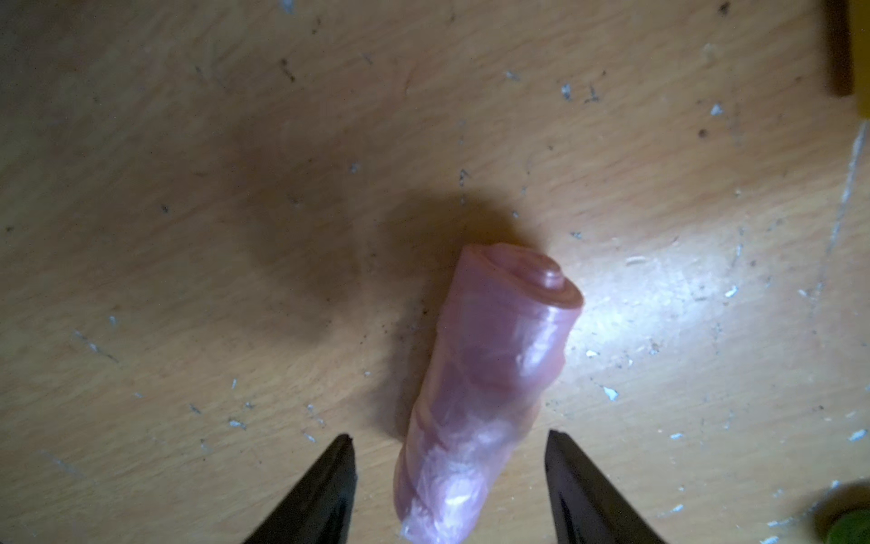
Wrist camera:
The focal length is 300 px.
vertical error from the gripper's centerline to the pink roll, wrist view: 5 cm up.
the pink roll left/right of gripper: Right.
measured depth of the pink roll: 8 cm.
